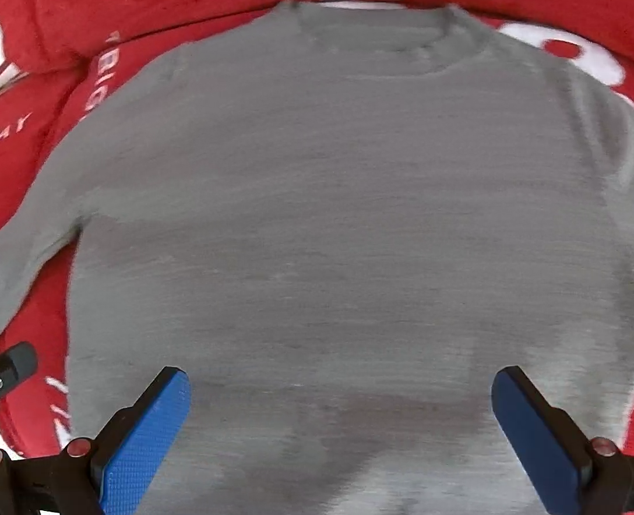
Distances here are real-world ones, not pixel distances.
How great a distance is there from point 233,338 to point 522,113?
0.803 feet

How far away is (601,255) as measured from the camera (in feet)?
0.581

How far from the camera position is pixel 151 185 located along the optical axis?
0.238 m

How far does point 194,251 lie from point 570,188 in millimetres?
250

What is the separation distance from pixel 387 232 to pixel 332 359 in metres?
0.079

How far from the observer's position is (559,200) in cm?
19.1

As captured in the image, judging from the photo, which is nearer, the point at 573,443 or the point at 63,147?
the point at 573,443

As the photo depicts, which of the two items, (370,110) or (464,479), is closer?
(464,479)

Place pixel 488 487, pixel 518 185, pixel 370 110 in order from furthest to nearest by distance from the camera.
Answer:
pixel 370 110 > pixel 518 185 > pixel 488 487

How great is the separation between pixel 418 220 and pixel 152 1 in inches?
12.08

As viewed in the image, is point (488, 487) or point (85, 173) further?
point (85, 173)

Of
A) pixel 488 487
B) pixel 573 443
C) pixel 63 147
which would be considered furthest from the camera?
pixel 63 147

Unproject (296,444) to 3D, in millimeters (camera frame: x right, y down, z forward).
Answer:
(-13, 106, 186)

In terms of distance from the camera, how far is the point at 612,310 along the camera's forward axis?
0.167 metres

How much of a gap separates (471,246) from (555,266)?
5.7 centimetres

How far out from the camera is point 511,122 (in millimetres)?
210

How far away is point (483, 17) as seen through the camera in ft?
0.766

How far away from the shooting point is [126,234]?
23.2cm

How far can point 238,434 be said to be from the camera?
19.4cm

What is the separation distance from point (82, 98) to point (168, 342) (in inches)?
12.26

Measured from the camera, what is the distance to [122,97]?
0.274m

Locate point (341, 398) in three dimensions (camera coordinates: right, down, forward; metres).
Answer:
(0.013, 0.077, 0.187)

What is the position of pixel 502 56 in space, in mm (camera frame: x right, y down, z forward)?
(141, -159, 222)
